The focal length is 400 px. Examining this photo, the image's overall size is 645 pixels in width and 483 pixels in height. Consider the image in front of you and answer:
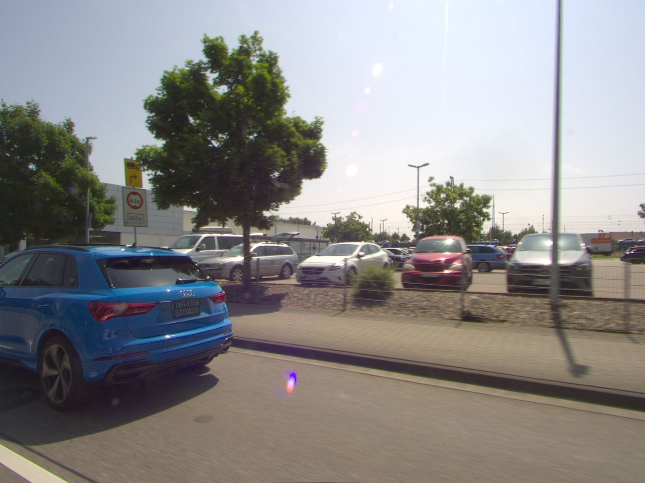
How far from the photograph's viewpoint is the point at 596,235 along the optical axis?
59.6 meters

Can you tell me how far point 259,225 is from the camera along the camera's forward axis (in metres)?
12.6

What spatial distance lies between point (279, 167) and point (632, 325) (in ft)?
25.9

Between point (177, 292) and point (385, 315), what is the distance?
18.6 ft

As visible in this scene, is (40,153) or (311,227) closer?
(40,153)

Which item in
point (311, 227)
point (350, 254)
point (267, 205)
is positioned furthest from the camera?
point (311, 227)

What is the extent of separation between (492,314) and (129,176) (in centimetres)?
1162

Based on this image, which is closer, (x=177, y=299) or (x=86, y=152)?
(x=177, y=299)

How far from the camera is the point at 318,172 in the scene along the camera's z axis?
37.5 ft

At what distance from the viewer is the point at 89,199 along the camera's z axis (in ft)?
57.4

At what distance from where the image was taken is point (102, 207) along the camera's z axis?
61.0 feet

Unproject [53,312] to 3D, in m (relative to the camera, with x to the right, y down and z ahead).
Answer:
(-2.65, 0.67, 3.87)

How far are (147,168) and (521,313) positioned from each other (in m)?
11.2

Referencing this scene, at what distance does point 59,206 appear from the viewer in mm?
16391

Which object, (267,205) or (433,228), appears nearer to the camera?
(267,205)

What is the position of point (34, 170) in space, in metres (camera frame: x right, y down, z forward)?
(-13.36, -3.17, 18.27)

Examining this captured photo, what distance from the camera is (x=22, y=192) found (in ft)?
53.5

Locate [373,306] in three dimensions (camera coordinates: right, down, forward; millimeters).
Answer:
(1161, 1434, 9015)

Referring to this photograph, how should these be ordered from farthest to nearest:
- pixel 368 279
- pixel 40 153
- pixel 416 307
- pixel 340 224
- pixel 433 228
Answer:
pixel 340 224 → pixel 433 228 → pixel 40 153 → pixel 368 279 → pixel 416 307

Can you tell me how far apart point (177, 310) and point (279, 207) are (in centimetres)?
843

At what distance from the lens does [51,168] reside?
16.9 m

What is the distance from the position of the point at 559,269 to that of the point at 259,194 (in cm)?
717

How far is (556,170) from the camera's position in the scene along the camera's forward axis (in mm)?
7826
